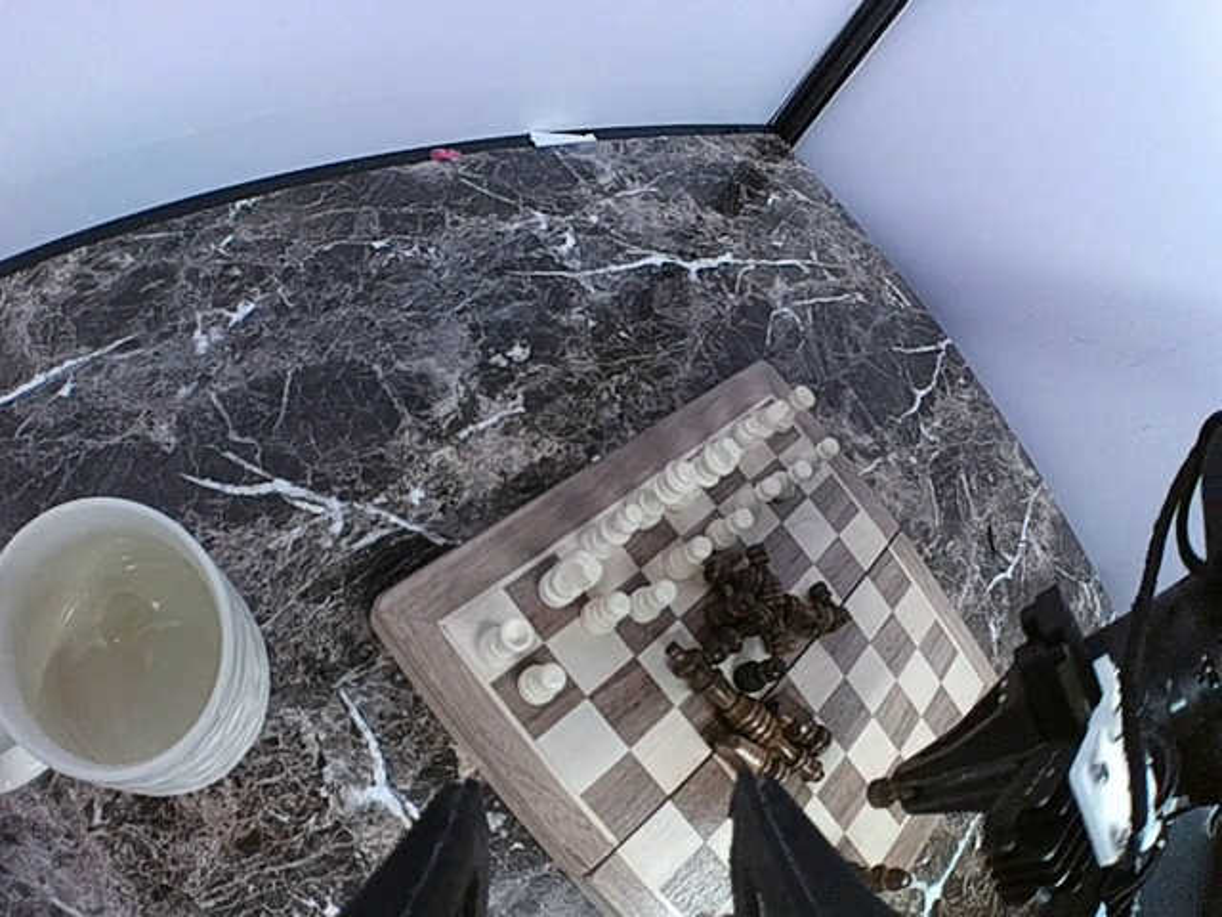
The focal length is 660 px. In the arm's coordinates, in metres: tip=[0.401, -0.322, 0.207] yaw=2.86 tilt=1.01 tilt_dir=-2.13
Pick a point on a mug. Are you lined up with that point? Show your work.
Mug: at (134, 654)
Spot straight below the gripper: (425, 805)
Offset right in the image ≈ -0.130 m
Offset up in the image ≈ 0.043 m
Image right, in the arm's axes = (cos(yaw), sin(yaw)) = (cos(2.86), sin(2.86)) = (-0.961, 0.278)
Image up, in the arm's axes = (-sin(yaw), cos(yaw)) = (-0.278, -0.961)
Move = offset right · image right + offset up · image up = -0.130 · (-0.961, 0.278) + 0.043 · (-0.278, -0.961) = (0.113, -0.077) m
Target = tip + move = (0.401, -0.322) + (0.113, -0.077) = (0.514, -0.399) m
Distance to move = √(0.113² + (-0.077)²) = 0.137 m
Lined up (within 0.02 m)? 0.137 ≥ 0.02, so no
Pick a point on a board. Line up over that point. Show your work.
Board: at (613, 774)
Spot straight below the gripper: (425, 805)
Offset right in the image ≈ 0.075 m
Offset up in the image ≈ 0.015 m
Image right, in the arm's axes = (cos(yaw), sin(yaw)) = (cos(2.86), sin(2.86)) = (-0.961, 0.278)
Image up, in the arm's axes = (-sin(yaw), cos(yaw)) = (-0.278, -0.961)
Move = offset right · image right + offset up · image up = 0.075 · (-0.961, 0.278) + 0.015 · (-0.278, -0.961) = (-0.076, 0.006) m
Target = tip + move = (0.401, -0.322) + (-0.076, 0.006) = (0.325, -0.316) m
Distance to move = √((-0.076)² + 0.006²) = 0.076 m
Lined up to begin with (within 0.02 m)? 0.076 ≥ 0.02, so no
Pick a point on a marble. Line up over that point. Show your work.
Marble: at (340, 371)
Spot straight below the gripper: (425, 805)
Offset right in the image ≈ -0.066 m
Offset up in the image ≈ 0.204 m
Image right, in the arm's axes = (cos(yaw), sin(yaw)) = (cos(2.86), sin(2.86)) = (-0.961, 0.278)
Image up, in the arm's axes = (-sin(yaw), cos(yaw)) = (-0.278, -0.961)
Move = offset right · image right + offset up · image up = -0.066 · (-0.961, 0.278) + 0.204 · (-0.278, -0.961) = (0.007, -0.214) m
Target = tip + move = (0.401, -0.322) + (0.007, -0.214) = (0.408, -0.536) m
Distance to move = √(0.007² + (-0.214)²) = 0.214 m
Lined up to begin with (within 0.02 m)? 0.214 ≥ 0.02, so no
